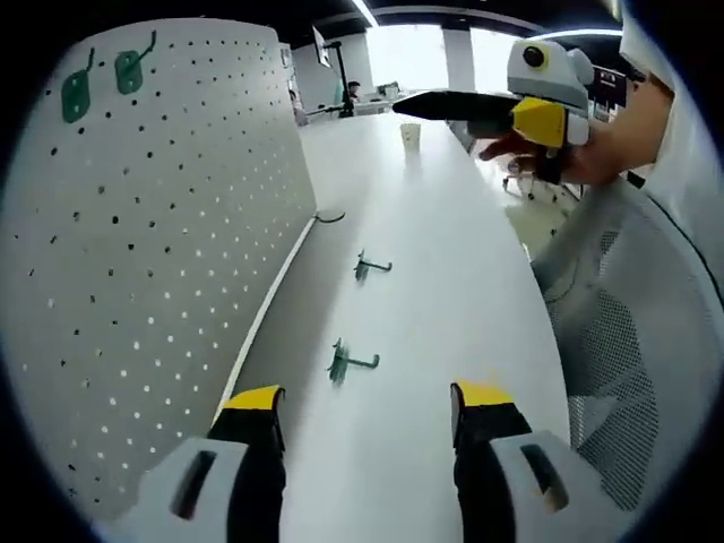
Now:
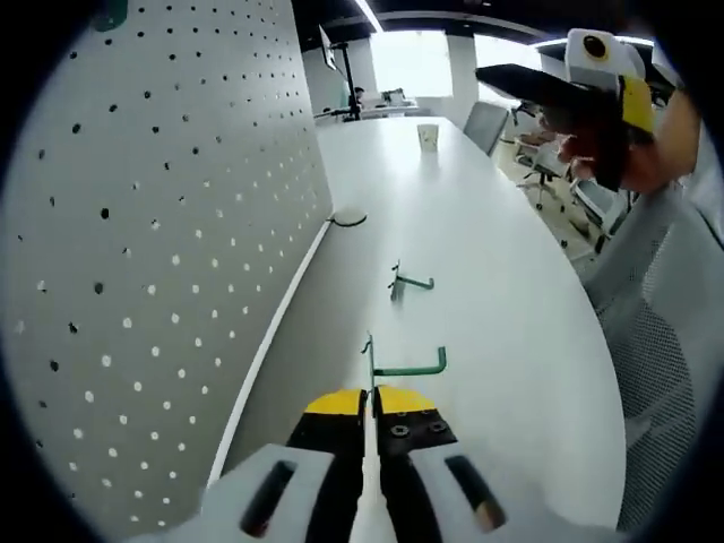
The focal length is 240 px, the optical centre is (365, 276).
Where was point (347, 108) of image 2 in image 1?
[341, 104]
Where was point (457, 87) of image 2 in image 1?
[453, 79]
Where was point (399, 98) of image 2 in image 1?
[394, 92]
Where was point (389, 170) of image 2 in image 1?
[372, 169]
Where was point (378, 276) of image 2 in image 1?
[350, 264]
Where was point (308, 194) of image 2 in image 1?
[294, 197]
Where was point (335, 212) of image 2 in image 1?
[319, 209]
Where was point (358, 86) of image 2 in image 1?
[353, 81]
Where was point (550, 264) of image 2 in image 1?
[506, 252]
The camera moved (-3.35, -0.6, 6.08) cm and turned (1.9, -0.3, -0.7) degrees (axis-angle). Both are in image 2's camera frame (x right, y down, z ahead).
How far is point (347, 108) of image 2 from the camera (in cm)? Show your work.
Match in image 1: (341, 104)
Lens distortion: too large to triangulate
Depth by eye ≈ 165.4 cm
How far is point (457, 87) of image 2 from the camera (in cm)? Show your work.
Match in image 1: (453, 79)
Lens distortion: too large to triangulate
Depth by eye ≈ 362.7 cm
